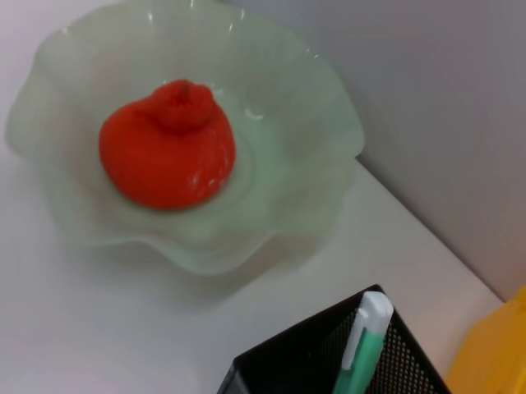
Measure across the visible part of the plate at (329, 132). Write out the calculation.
True span ~ 20.8 cm
Opposite edges: (22, 90), (351, 173)
Span in pixels = sqrt((351 - 22)**2 + (173 - 90)**2) = 339 px
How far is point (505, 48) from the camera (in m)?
0.270
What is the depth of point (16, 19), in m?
0.404
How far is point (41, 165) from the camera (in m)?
0.286
